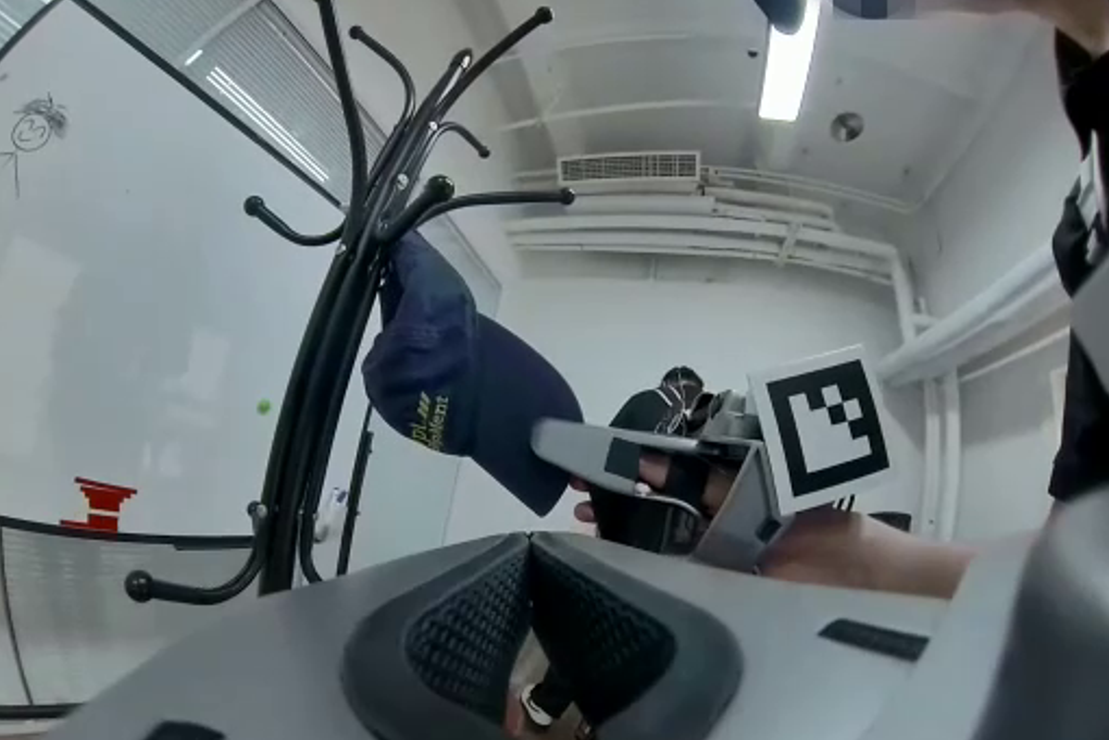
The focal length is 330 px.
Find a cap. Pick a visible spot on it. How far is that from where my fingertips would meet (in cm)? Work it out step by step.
Where the fingertips would meet: pixel (554, 521), depth ~ 11.0 cm
Cap: pixel (451, 377), depth ~ 20.6 cm
Ahead = object depth - fingertip depth = 20.6 - 11.0 = 9.6 cm
Right of the fingertips ~ -5.9 cm
Down from the fingertips ~ -4.9 cm
Straight-line distance = sqrt(ahead**2 + right**2 + down**2) = sqrt(9.6**2 + (-5.9)**2 + (-4.9)**2) = 12.3 cm
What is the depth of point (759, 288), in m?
2.211
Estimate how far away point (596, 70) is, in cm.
162.7
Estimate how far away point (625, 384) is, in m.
2.271
